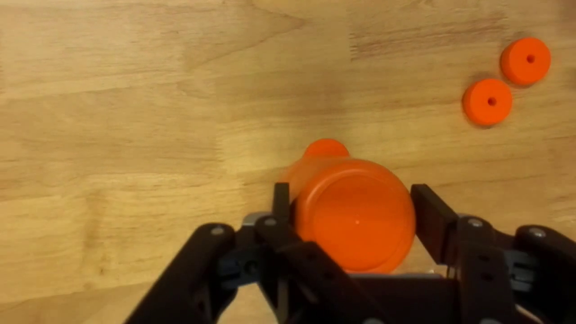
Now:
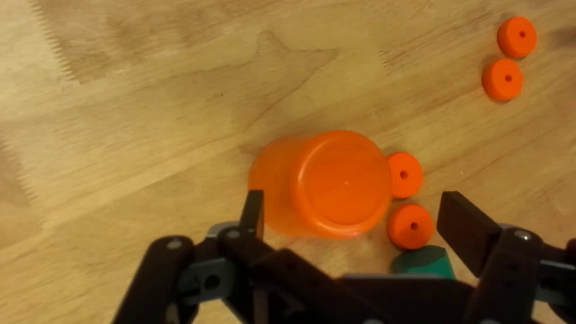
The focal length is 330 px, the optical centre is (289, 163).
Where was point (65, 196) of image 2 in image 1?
[22, 78]
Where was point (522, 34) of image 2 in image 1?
[530, 59]
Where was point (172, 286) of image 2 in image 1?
on the gripper
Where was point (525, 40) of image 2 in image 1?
[532, 67]
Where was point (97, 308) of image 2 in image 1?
[19, 175]
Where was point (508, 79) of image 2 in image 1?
[491, 102]
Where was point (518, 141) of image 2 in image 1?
[484, 174]
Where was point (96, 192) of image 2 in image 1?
[46, 82]
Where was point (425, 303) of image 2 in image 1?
on the gripper
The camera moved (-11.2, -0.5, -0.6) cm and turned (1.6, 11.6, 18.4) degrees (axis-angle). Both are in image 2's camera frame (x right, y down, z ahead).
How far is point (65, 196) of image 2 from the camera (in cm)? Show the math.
In image 1: (22, 78)
Lens distortion: small
Without the rotation = (22, 78) rotated by (-1.6, -11.6, -18.4) degrees = (-127, 190)
Parallax in x = -127 - 65 = -192 px
Pixels from centre = -127 - 289 = -416 px
Depth = (focal length * move right - pixels from centre * move ahead) / parallax = (330 * (-11.2) - (-416) * (-0.6)) / (-192) = (-3696 - 249.6) / (-192) = -3945.6 / (-192) = 20.6 cm
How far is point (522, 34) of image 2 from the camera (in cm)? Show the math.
In image 1: (530, 59)
Lens distortion: small
Without the rotation = (530, 59) rotated by (-1.6, -11.6, -18.4) degrees = (402, 26)
Parallax in x = 402 - 522 = -120 px
Pixels from centre = 402 - 289 = 113 px
Depth = (focal length * move right - pixels from centre * move ahead) / parallax = (330 * (-11.2) - 113 * (-0.6)) / (-120) = (-3696 - (-67.8)) / (-120) = -3628.2 / (-120) = 30.2 cm
